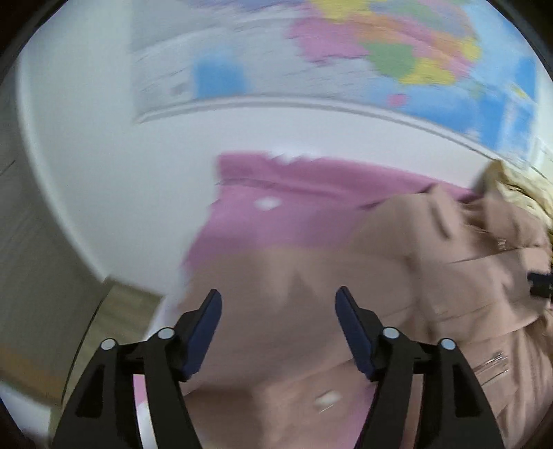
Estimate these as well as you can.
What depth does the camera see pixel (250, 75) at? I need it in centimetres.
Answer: The camera is 26.5 cm from pixel (250, 75).
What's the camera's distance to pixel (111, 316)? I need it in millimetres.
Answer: Around 838 mm.
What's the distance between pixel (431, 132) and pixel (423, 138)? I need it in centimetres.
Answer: About 2.1 cm.
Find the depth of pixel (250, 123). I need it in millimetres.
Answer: Maybe 326 mm.
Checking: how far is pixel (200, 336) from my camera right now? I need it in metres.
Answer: Its depth is about 0.081 m.
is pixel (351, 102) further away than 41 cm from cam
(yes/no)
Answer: no
